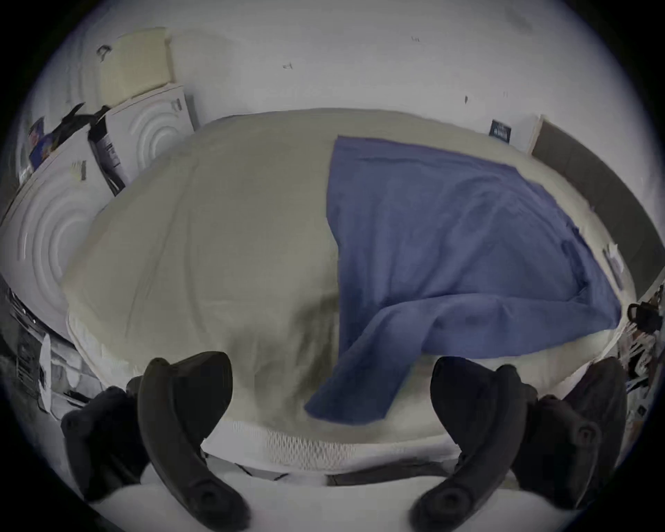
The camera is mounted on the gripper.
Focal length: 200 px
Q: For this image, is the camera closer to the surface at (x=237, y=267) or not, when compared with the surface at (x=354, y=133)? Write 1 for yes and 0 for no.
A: 1
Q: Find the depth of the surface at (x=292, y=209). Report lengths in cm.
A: 21.1cm
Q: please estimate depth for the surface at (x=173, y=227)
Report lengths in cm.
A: 21.5cm
